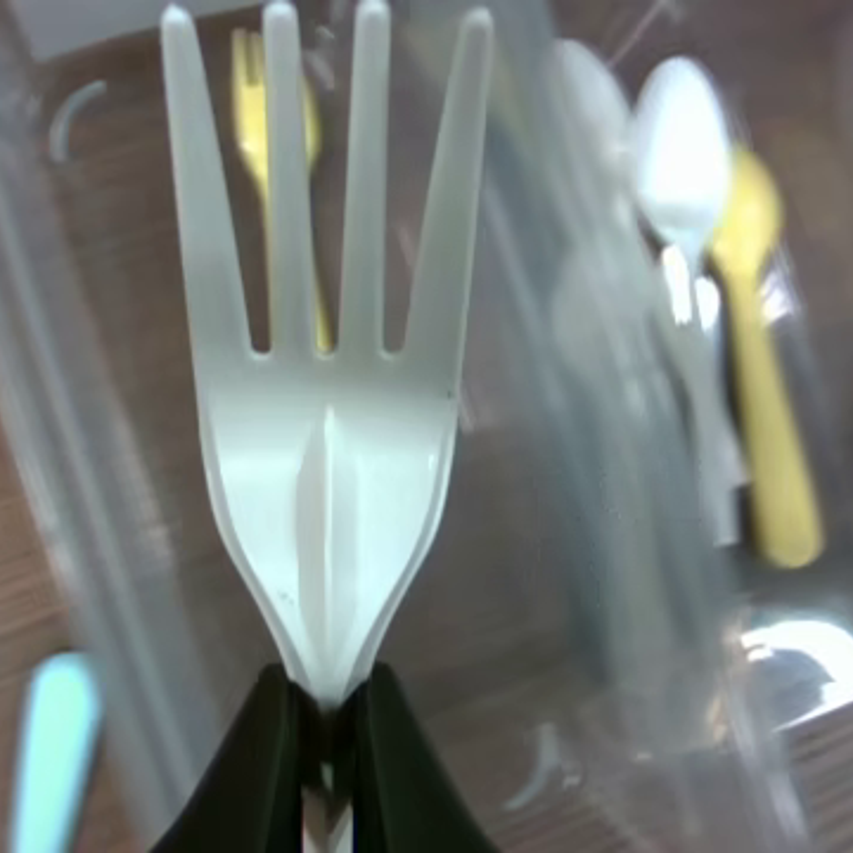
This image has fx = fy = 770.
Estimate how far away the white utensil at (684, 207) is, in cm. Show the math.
Real size ≈ 14.1 cm
Opposite edges: (678, 57), (695, 460)
Size in the image = √((695 - 678)² + (460 - 57)²) = 403 px
Distance = focal length × real size / size in the image = 770 × 14.1 / 403 = 26.9 cm
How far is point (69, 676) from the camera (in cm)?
24.4
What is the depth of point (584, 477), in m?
0.28
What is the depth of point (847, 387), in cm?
29.0
